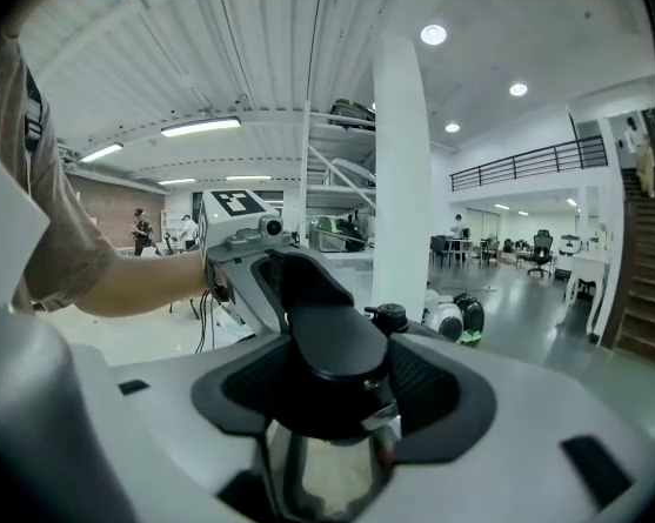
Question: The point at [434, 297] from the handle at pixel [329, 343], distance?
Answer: About 4.3 ft.

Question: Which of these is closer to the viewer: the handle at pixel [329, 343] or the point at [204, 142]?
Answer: The handle at pixel [329, 343] is the nearer one.

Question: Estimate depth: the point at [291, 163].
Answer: I'd say 13.4 ft.

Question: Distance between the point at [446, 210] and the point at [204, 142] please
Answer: I get 25.5 ft.

